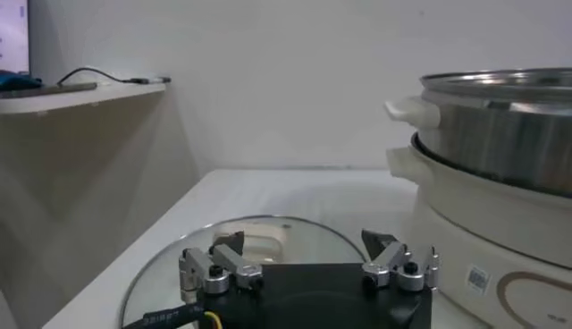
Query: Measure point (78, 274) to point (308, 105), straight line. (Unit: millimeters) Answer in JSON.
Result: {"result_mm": 879}
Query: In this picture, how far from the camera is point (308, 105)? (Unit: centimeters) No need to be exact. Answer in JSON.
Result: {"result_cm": 65}
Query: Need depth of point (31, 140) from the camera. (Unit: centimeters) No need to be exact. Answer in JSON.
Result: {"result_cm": 76}
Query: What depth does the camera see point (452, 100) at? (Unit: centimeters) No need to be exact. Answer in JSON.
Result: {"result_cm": 26}
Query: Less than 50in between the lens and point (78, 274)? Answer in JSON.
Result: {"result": true}
